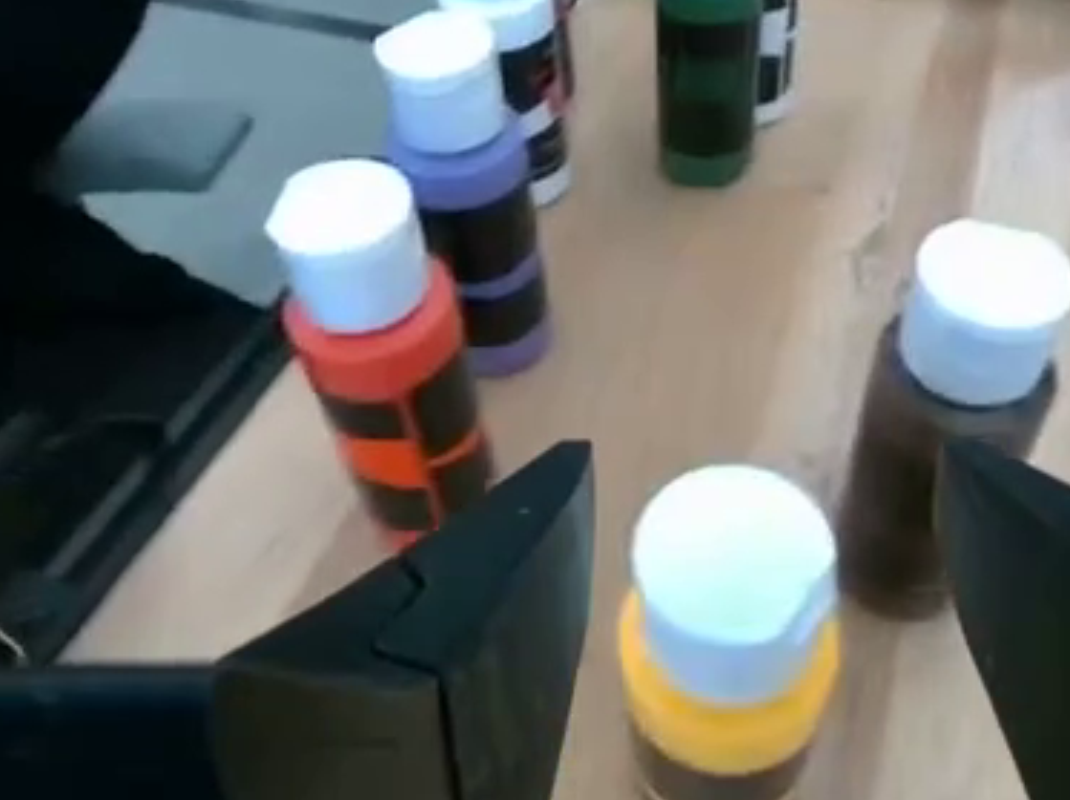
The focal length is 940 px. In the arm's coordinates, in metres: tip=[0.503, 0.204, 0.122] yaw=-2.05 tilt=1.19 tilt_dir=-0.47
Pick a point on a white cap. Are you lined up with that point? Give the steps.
White cap: at (735, 540)
Going straight down, the gripper lands at: (758, 546)
Offset right in the image ~ -0.003 m
Offset up in the image ~ 0.002 m
Image right, in the arm's axes = (cos(yaw), sin(yaw)) = (cos(-2.05), sin(-2.05)) = (-0.461, -0.887)
Image up, in the arm's axes = (-sin(yaw), cos(yaw)) = (0.887, -0.461)
Move = offset right * image right + offset up * image up = -0.003 * (-0.461, -0.887) + 0.002 * (0.887, -0.461) = (0.003, 0.002) m
Target = tip + move = (0.503, 0.204) + (0.003, 0.002) = (0.506, 0.206) m
Distance to move = sqrt(0.003**2 + 0.002**2) = 0.004 m
Lined up (within 0.02 m)? 0.004 < 0.02, so yes
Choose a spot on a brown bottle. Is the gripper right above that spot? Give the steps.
Brown bottle: at (965, 374)
Going straight down, the gripper lands at: (758, 546)
Offset right in the image ~ 0.037 m
Offset up in the image ~ 0.041 m
Image right, in the arm's axes = (cos(yaw), sin(yaw)) = (cos(-2.05), sin(-2.05)) = (-0.461, -0.887)
Image up, in the arm's axes = (-sin(yaw), cos(yaw)) = (0.887, -0.461)
Move = offset right * image right + offset up * image up = 0.037 * (-0.461, -0.887) + 0.041 * (0.887, -0.461) = (0.019, -0.052) m
Target = tip + move = (0.503, 0.204) + (0.019, -0.052) = (0.522, 0.152) m
Distance to move = sqrt(0.019**2 + (-0.052)**2) = 0.055 m
Lined up (within 0.02 m)? 0.055 >= 0.02, so no
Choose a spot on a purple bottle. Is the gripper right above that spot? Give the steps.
Purple bottle: at (454, 139)
Going straight down, the gripper lands at: (758, 546)
Offset right in the image ~ -0.061 m
Offset up in the image ~ 0.115 m
Image right, in the arm's axes = (cos(yaw), sin(yaw)) = (cos(-2.05), sin(-2.05)) = (-0.461, -0.887)
Image up, in the arm's axes = (-sin(yaw), cos(yaw)) = (0.887, -0.461)
Move = offset right * image right + offset up * image up = -0.061 * (-0.461, -0.887) + 0.115 * (0.887, -0.461) = (0.130, 0.001) m
Target = tip + move = (0.503, 0.204) + (0.130, 0.001) = (0.633, 0.205) m
Distance to move = sqrt(0.130**2 + 0.001**2) = 0.130 m
Lined up (within 0.02 m)? 0.130 >= 0.02, so no
